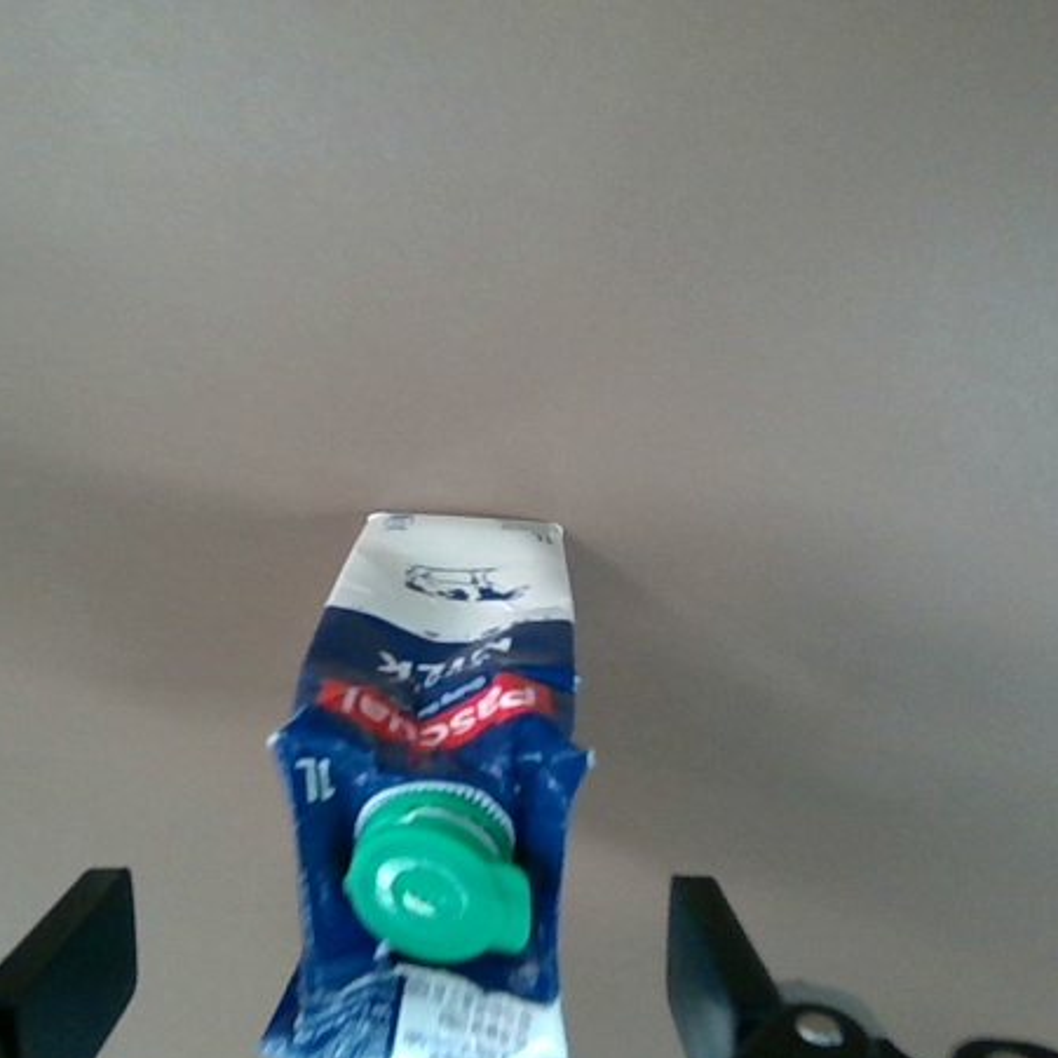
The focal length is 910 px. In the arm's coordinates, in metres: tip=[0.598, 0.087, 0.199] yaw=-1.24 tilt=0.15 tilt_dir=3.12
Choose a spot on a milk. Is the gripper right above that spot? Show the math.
Milk: at (444, 775)
Where the gripper would land: (412, 889)
Offset right in the image: about 0.006 m
Offset up in the image: about 0.016 m
Image right, in the arm's axes = (cos(yaw), sin(yaw)) = (cos(-1.24), sin(-1.24)) = (0.325, -0.946)
Image up, in the arm's axes = (-sin(yaw), cos(yaw)) = (0.946, 0.325)
Move = offset right * image right + offset up * image up = 0.006 * (0.325, -0.946) + 0.016 * (0.946, 0.325) = (0.017, 0.000) m
Goal = tip + move = (0.598, 0.087) + (0.017, 0.000) = (0.615, 0.087) m
Distance to move = sqrt(0.017^2 + 0.000^2) = 0.017 m
Lined up (within 0.02 m)? 0.017 < 0.02, so yes
